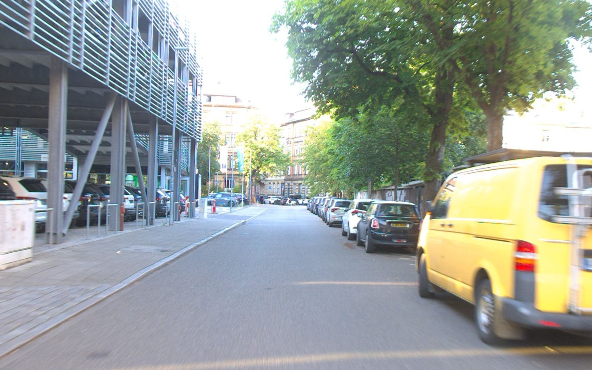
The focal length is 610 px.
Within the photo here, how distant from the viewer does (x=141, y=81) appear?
865 inches

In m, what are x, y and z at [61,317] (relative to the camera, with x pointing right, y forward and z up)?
(-2.84, 7.34, -1.53)

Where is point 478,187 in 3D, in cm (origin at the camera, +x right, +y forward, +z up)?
(226, 747, -4)

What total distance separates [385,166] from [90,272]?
981 inches

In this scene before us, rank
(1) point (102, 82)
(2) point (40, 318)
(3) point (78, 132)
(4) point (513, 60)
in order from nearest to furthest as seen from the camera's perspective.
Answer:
(2) point (40, 318)
(4) point (513, 60)
(1) point (102, 82)
(3) point (78, 132)

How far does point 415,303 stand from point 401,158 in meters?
24.1

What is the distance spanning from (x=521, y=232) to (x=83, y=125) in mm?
33587

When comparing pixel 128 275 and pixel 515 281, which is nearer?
pixel 515 281

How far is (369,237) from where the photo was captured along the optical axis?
55.3ft

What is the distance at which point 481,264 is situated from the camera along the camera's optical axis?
22.2 ft

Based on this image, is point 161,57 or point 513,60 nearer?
point 513,60

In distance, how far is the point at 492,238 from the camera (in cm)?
659

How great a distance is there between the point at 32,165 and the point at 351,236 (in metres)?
33.0

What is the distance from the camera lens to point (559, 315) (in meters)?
5.61

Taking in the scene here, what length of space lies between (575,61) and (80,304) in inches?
827

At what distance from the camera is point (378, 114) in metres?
28.9

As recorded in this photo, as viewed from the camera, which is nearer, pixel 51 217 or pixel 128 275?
pixel 128 275

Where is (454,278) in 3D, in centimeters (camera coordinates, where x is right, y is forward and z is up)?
(209, 790, -116)

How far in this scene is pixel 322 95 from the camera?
25.7 m

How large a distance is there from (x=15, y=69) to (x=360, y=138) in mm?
17634

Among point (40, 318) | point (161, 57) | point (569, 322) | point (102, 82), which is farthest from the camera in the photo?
point (161, 57)

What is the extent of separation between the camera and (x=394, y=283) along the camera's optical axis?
10685mm

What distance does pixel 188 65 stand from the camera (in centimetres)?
3120
